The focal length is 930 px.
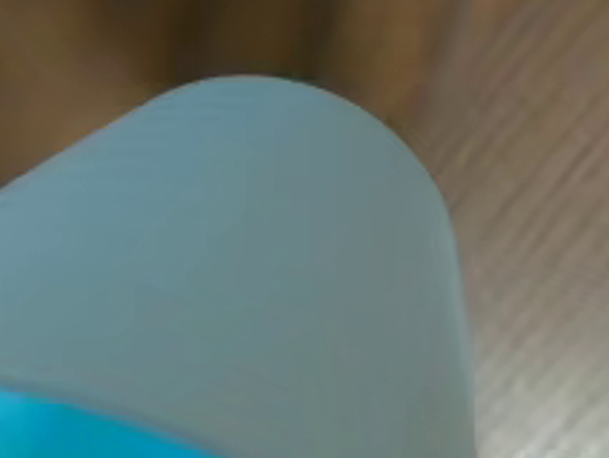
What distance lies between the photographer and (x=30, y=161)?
203 mm

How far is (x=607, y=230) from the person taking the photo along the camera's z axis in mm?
179

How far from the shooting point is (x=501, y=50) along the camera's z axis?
0.573 ft

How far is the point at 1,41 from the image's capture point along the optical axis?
0.647 ft

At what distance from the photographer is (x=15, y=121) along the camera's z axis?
0.660ft

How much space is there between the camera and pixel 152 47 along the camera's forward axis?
191 millimetres

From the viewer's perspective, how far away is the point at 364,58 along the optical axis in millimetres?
181

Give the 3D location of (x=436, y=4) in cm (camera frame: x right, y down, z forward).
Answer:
(2.5, -4.3, 17.5)

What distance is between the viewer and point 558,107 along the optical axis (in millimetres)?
175

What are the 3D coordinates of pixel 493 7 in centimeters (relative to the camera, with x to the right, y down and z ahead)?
(3.6, -4.2, 17.3)

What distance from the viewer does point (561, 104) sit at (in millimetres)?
175

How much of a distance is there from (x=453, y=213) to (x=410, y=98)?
0.080 ft

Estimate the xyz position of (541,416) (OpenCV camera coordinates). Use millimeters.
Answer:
(51, 40, 193)
